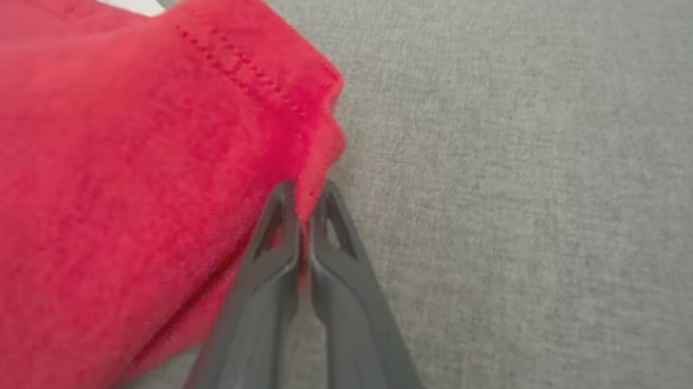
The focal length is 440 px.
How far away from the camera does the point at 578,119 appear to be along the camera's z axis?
134 millimetres

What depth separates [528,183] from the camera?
0.401ft

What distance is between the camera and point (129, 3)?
0.20 m

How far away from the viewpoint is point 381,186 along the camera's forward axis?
127 millimetres

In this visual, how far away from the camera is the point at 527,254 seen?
0.11 m

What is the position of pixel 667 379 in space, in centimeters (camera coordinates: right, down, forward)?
(6.6, 3.8, 9.3)

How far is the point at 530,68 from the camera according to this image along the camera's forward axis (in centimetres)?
14.8

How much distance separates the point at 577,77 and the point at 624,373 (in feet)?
0.30

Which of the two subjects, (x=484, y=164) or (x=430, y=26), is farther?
(x=430, y=26)

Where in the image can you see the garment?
[249, 94]

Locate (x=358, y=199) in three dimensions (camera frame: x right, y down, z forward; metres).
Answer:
(0.003, 0.001, 0.125)

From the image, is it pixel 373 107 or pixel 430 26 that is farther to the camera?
pixel 430 26

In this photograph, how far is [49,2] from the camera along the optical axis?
17.9 centimetres

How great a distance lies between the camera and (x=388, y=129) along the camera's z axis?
0.455ft

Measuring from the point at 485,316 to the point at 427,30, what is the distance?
0.362 feet

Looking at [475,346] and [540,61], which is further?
[540,61]

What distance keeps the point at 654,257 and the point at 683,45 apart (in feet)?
0.28

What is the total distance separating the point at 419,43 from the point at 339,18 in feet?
0.12
